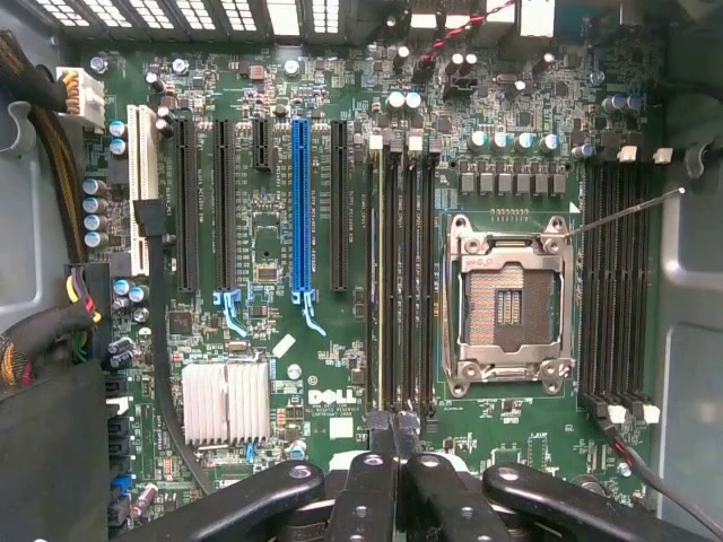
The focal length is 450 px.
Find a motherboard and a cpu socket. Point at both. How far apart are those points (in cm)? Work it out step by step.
Motherboard: pixel (377, 203), depth ~ 24.2 cm
Cpu socket: pixel (511, 279), depth ~ 24.9 cm
Difference in the image plane ~ 8.6 cm
Depth difference = 24.9 - 24.2 = 0.7 cm
Total distance = sqrt(difference in the image plane**2 + depth difference**2) = sqrt(8.6**2 + 0.7**2) = 8.6 cm
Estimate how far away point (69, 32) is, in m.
0.221
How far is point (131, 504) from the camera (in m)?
0.247
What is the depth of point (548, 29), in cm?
21.6
